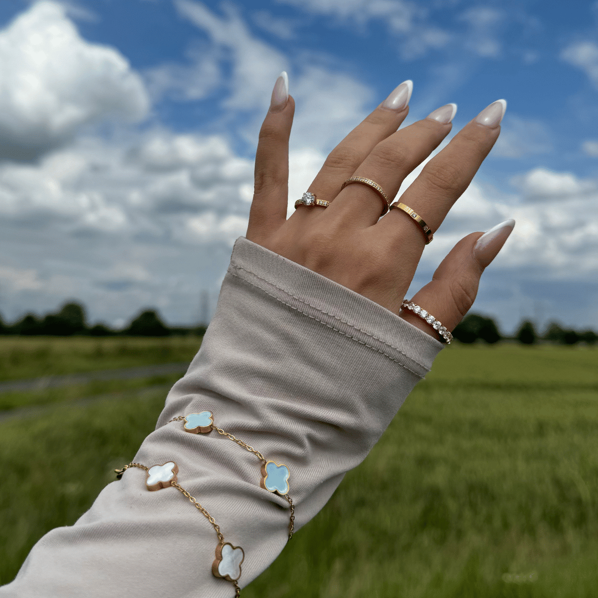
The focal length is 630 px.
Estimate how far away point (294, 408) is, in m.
0.237
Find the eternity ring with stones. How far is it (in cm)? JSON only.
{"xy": [428, 319], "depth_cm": 26.0}
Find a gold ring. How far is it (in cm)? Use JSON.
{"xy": [374, 187], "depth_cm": 26.8}
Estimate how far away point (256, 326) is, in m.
0.252
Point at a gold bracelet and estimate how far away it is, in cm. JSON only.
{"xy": [223, 548], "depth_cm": 22.1}
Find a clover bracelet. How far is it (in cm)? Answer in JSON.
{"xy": [268, 467], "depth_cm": 23.2}
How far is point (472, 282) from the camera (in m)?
0.276
